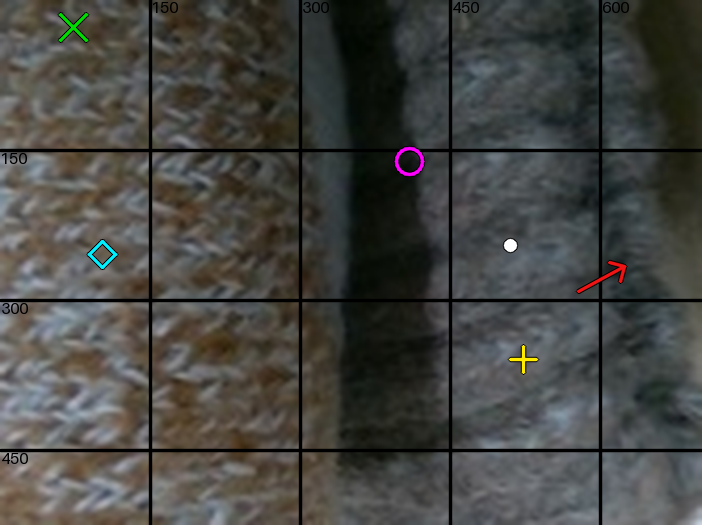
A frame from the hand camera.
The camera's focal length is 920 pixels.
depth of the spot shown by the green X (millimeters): 65
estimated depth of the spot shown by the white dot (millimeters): 77
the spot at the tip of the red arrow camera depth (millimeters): 76
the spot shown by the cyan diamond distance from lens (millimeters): 62
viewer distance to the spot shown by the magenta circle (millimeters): 81
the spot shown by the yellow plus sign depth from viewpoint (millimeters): 76
